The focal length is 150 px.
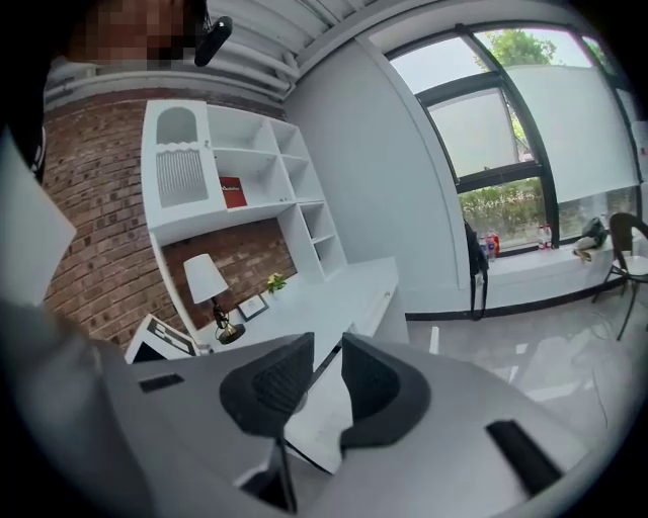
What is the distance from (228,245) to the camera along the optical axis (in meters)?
0.817

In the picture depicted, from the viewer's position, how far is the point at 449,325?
1070mm

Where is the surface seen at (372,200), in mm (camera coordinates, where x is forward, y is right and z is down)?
(1189, 373, -470)

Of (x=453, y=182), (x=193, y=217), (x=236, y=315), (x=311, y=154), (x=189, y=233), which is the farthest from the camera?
(x=311, y=154)

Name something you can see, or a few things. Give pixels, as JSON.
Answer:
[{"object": "drawer", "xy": [321, 411]}]

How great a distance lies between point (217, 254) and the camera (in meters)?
0.759

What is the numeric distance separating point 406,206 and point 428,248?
0.366 metres

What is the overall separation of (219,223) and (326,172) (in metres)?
1.053

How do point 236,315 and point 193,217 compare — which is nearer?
point 193,217

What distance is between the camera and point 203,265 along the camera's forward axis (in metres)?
0.526

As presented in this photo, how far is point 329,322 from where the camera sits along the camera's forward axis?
51.8cm

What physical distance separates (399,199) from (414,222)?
8.13 inches

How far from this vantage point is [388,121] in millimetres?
887

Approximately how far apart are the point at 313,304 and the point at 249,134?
1209 mm

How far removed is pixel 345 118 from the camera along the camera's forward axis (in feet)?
3.401

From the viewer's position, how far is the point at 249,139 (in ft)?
2.897

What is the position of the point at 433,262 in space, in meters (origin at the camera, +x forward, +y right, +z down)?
(1.069, 0.848, 0.037)

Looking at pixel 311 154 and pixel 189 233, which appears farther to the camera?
pixel 311 154
